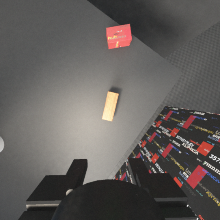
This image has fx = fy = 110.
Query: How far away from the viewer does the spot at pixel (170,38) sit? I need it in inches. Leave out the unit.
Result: 24.7
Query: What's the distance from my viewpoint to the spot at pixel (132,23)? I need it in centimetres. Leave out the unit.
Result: 69.5
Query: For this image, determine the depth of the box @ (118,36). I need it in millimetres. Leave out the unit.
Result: 343
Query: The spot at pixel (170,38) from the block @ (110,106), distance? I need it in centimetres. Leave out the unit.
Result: 60.2
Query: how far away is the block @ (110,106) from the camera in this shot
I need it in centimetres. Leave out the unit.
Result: 36.1
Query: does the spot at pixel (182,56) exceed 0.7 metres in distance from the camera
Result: yes
